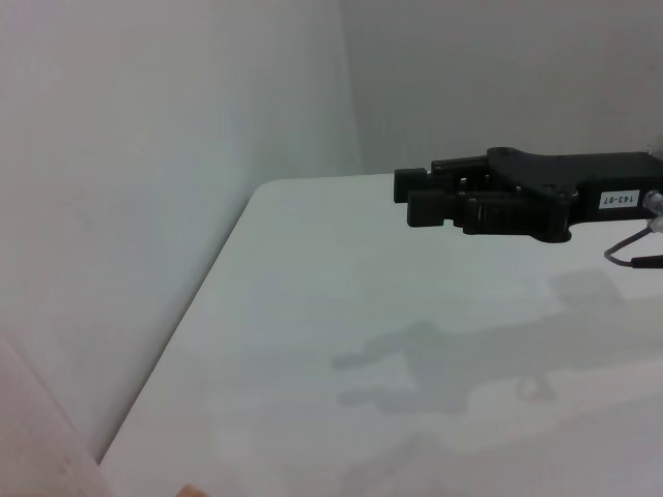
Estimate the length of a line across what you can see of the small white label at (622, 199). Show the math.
Real span: about 2.0 cm
Edges: (600, 201), (639, 198)
Span in the image = sqrt((639 - 600)^2 + (201 - 198)^2) = 39 px
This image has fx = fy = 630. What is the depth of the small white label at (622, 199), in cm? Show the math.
Depth = focal length * real span / span in the image = 630 * 2.0 / 39 = 32.3 cm
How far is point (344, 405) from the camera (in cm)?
41.5
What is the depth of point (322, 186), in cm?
65.4
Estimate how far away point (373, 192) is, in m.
0.629
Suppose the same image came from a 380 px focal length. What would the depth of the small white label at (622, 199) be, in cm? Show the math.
Depth = focal length * real span / span in the image = 380 * 2.0 / 39 = 19.5 cm
